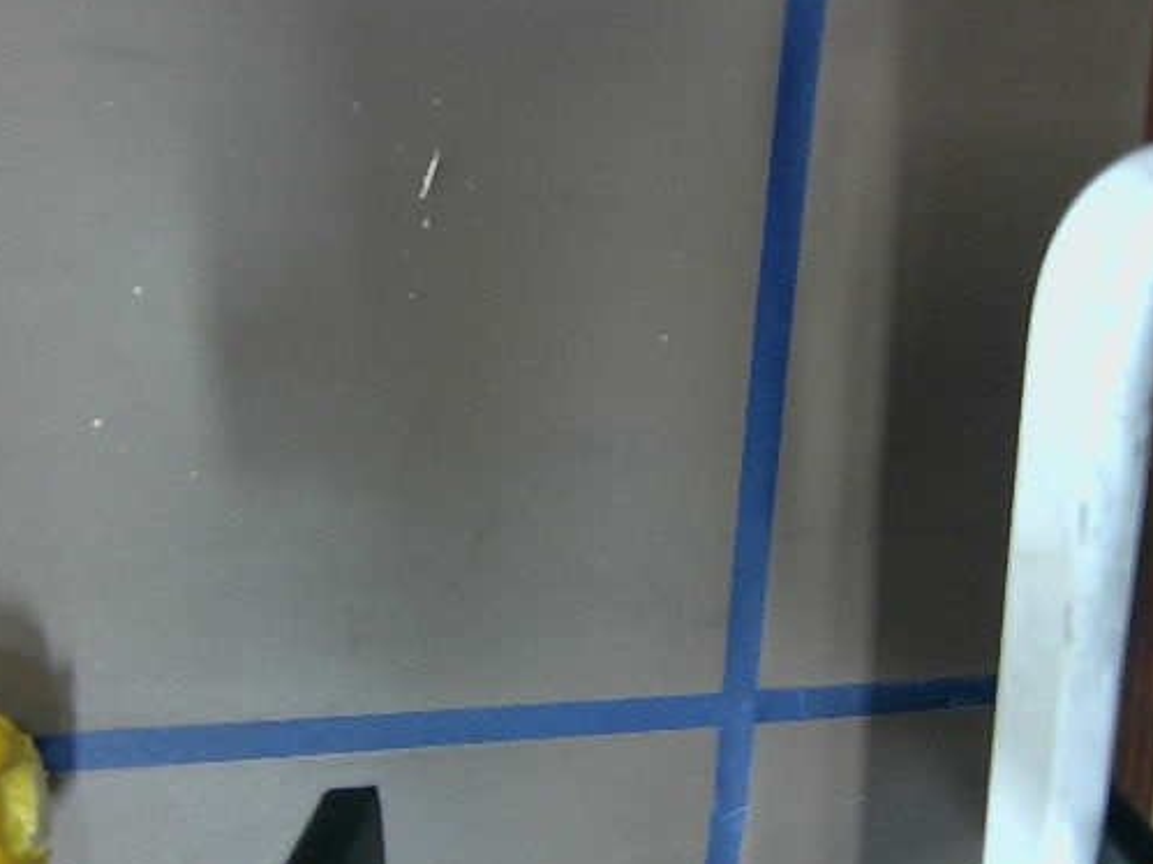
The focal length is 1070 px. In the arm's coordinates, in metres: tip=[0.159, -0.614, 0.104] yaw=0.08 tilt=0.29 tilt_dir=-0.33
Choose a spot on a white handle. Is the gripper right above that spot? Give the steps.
White handle: at (1077, 555)
Going straight down, the gripper lands at: (556, 560)
Error right in the image ≈ 0.044 m
Error up in the image ≈ 0.043 m
Image right, in the arm's axes = (cos(yaw), sin(yaw)) = (cos(0.08), sin(0.08)) = (0.997, 0.080)
Image up, in the arm's axes = (-sin(yaw), cos(yaw)) = (-0.080, 0.997)
Move = error right × image right + error up × image up = 0.044 × (0.997, 0.080) + 0.043 × (-0.080, 0.997) = (0.040, 0.046) m
Target = tip + move = (0.159, -0.614) + (0.040, 0.046) = (0.199, -0.568) m
Length of the move = √(0.040² + 0.046²) = 0.061 m
Lined up (within 0.02 m)? 0.061 ≥ 0.02, so no
